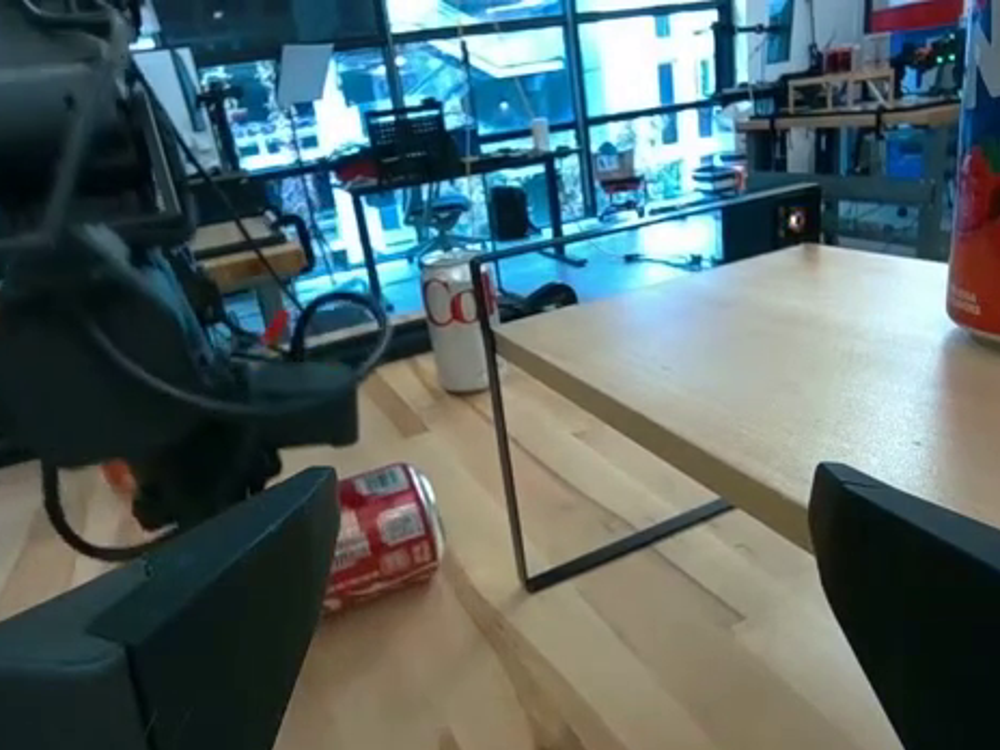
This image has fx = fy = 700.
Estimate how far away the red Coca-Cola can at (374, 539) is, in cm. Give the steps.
Actual size ≈ 6.6 cm
Endpoints: (355, 478), (391, 591)
Apparent size = sqrt((391 - 355)^2 + (591 - 478)^2) = 119 px
Depth = focal length * actual size / apparent size = 700 * 6.6 / 119 = 38.8 cm
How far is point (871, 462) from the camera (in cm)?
18.6
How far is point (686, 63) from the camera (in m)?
4.329
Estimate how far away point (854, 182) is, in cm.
327.8
